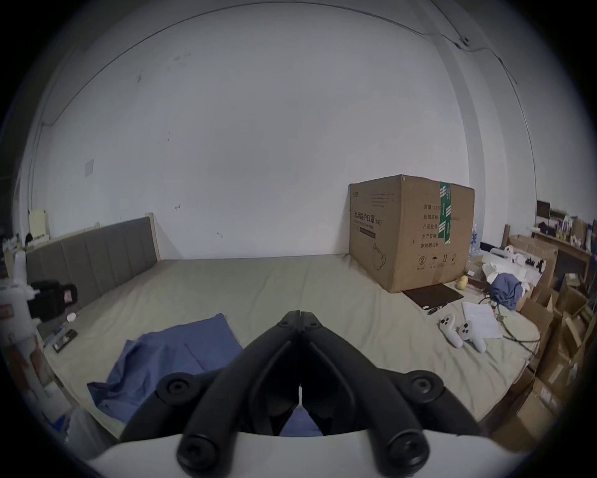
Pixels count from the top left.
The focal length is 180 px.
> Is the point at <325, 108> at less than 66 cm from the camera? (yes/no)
No
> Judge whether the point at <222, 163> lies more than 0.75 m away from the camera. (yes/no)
Yes
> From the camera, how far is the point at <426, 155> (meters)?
It's 1.108 m away.
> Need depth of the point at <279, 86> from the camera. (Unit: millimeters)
Depth: 952 mm.
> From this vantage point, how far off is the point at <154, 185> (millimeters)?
It's about 1055 mm away.
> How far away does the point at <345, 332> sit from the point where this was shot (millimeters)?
Close to 475 mm.
